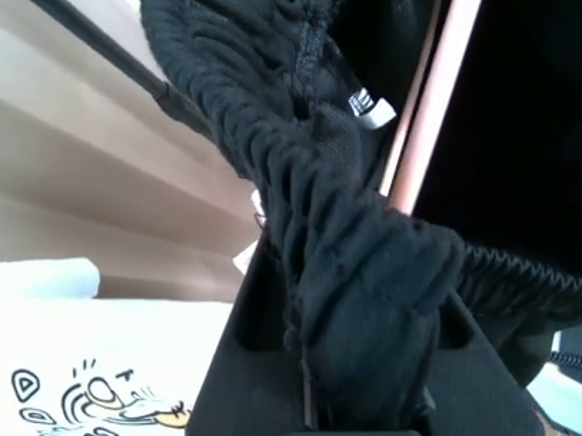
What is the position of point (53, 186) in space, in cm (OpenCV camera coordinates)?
(-34.0, -4.5, 67.3)

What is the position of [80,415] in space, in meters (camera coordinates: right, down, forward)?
(-0.225, 0.211, 0.494)

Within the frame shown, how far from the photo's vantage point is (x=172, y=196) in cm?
89.2

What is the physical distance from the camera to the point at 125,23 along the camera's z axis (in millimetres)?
730

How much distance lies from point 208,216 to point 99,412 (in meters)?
0.56

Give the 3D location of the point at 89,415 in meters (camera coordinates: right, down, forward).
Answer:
(-0.218, 0.214, 0.500)

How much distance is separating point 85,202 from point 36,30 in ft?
0.83

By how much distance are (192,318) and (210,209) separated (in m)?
0.28

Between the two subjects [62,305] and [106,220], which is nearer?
[62,305]

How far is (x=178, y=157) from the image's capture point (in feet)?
2.95

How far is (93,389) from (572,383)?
2.699 ft

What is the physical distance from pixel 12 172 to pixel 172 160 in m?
0.32

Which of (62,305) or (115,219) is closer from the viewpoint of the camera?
(62,305)

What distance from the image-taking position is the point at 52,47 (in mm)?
624

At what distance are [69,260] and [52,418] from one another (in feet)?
0.71

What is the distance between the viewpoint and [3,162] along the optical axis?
585mm

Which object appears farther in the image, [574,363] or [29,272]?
[574,363]

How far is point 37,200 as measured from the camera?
2.179ft

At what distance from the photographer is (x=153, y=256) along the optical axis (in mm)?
910

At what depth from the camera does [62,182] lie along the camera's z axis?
0.68m

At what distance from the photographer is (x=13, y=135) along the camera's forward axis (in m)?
0.58
